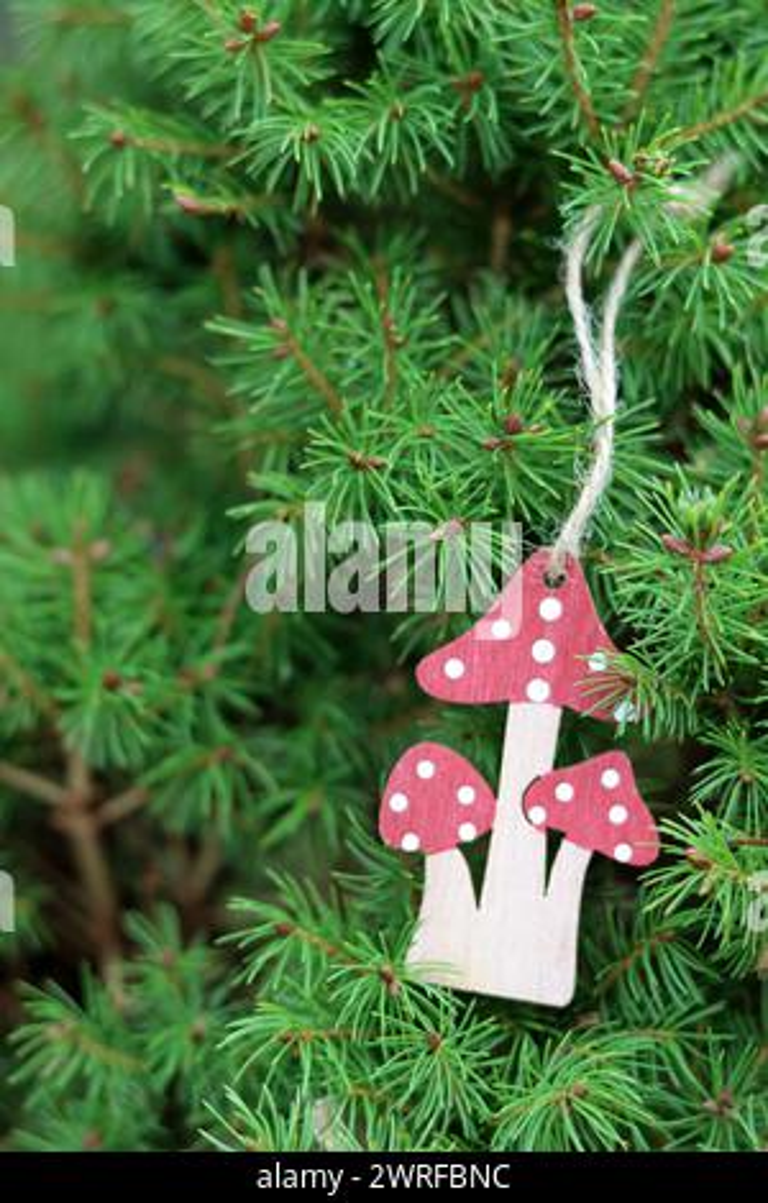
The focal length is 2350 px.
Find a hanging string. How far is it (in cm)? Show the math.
Pixel: (605, 354)
Edges: (549, 569), (718, 159)
Span in pixels = sqrt((718 - 549)**2 + (569 - 159)**2) = 443 px
Real span ~ 7.8 cm
Depth = focal length * real span / span in pixels = 2350 * 7.8 / 443 = 41.4 cm
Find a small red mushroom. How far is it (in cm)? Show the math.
Pixel: (595, 810)
Edges: (538, 779), (656, 840)
Span in pixels = sqrt((656 - 538)**2 + (840 - 779)**2) = 133 px
Real span ~ 2.3 cm
Depth = focal length * real span / span in pixels = 2350 * 2.3 / 133 = 40.6 cm
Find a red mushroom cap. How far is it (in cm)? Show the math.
Pixel: (531, 648)
Edges: (418, 666), (608, 638)
Span in pixels = sqrt((608 - 418)**2 + (666 - 638)**2) = 192 px
Real span ~ 3.3 cm
Depth = focal length * real span / span in pixels = 2350 * 3.3 / 192 = 40.4 cm
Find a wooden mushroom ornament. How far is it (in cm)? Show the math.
Pixel: (515, 879)
Edges: (505, 996), (546, 551)
Span in pixels = sqrt((546 - 505)**2 + (996 - 551)**2) = 447 px
Real span ~ 7.8 cm
Depth = focal length * real span / span in pixels = 2350 * 7.8 / 447 = 41.0 cm
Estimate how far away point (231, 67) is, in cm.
41.9
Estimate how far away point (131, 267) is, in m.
0.510
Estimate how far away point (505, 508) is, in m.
0.418
